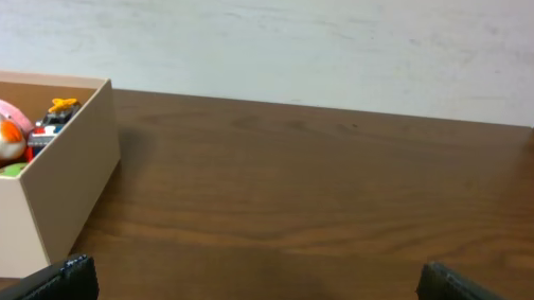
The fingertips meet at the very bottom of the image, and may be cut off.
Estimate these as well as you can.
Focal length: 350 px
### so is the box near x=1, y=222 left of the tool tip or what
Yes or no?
yes

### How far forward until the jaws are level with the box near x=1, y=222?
It's 12.7 centimeters.

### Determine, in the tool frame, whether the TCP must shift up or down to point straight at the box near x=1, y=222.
It's down.

